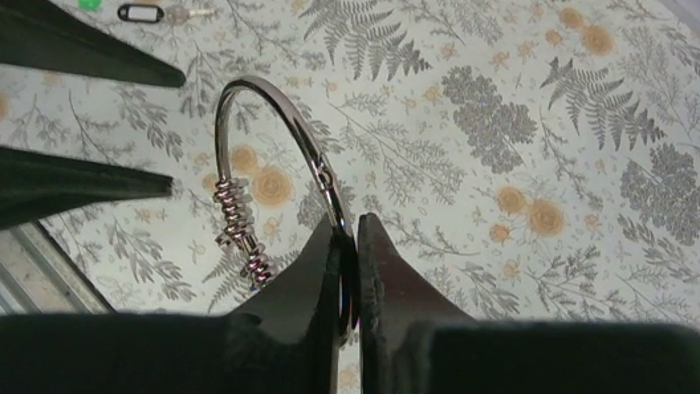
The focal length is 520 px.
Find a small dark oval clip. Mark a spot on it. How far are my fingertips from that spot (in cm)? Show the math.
Where the fingertips would meet: pixel (352, 220), depth ≈ 14.9 cm
Small dark oval clip: pixel (145, 13), depth ≈ 55.5 cm
Ahead = object depth - fingertip depth = 55.5 - 14.9 = 40.6 cm
Right of the fingertips ≈ -22.5 cm
Down from the fingertips ≈ -17.1 cm
Total distance = √(ahead² + right² + down²) = √(40.6² + (-22.5)² + (-17.1)²) = 49.5 cm
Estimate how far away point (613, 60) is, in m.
0.62
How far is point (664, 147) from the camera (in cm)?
59.2
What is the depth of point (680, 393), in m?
0.03
